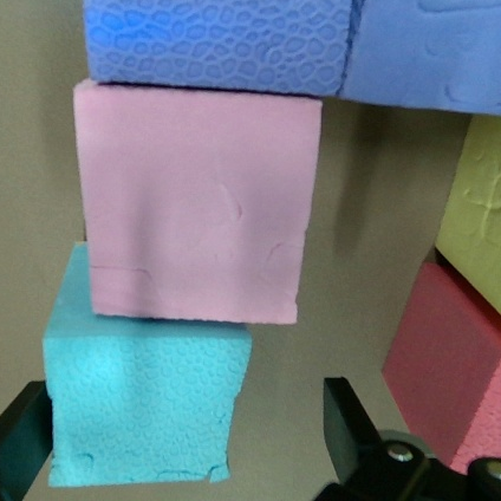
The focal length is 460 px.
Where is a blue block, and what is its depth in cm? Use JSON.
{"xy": [142, 389], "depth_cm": 13.2}
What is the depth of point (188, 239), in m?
0.12
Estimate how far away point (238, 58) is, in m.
0.10
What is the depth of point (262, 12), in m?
0.10
